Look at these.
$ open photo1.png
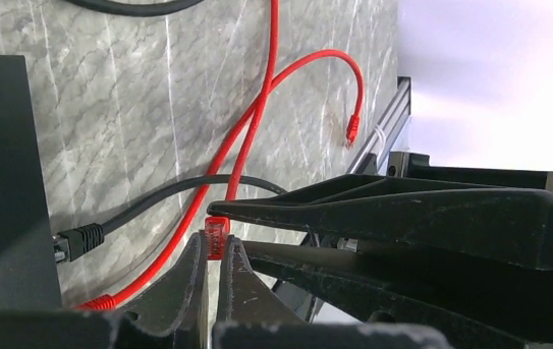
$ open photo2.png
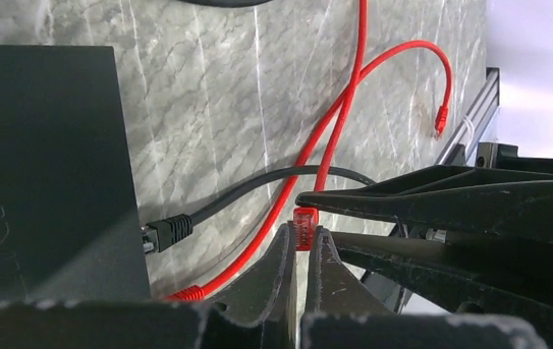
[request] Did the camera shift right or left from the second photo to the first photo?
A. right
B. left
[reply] A
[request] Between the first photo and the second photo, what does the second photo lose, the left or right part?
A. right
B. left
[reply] A
